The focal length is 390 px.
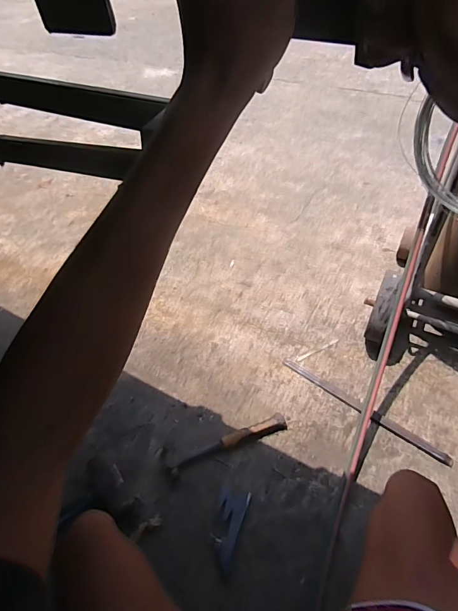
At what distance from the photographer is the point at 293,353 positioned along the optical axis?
123.6 centimetres

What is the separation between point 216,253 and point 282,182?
0.66 meters

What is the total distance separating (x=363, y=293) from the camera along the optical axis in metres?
1.41

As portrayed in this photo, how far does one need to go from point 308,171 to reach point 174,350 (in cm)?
132.3

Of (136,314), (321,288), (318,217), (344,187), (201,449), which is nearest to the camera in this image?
(136,314)

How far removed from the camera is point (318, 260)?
60.69 inches

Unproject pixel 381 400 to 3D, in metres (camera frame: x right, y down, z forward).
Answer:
(0.449, 0.279, 1.122)

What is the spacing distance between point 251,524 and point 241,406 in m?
0.30

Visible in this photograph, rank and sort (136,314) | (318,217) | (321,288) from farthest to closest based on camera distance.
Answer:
(318,217) > (321,288) > (136,314)

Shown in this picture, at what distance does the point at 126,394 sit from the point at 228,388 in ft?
0.98

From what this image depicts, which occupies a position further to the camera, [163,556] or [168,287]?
[168,287]

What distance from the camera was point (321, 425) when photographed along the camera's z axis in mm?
1073

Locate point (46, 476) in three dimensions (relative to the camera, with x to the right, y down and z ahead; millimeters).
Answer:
(-112, 105, 247)

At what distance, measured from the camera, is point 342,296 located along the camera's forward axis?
1.40 meters

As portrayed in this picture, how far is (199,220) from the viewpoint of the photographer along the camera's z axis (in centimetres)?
172.0

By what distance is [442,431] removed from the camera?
40.86 inches

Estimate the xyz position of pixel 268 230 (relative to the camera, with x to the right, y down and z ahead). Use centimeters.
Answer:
(17.6, -33.1, 168.1)

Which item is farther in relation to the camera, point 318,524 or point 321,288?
point 321,288

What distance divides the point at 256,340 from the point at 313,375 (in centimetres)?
21.8

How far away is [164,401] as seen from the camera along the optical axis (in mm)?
1140

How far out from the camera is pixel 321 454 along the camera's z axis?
3.354ft

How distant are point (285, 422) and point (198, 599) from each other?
434mm

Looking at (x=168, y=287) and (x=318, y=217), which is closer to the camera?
(x=168, y=287)
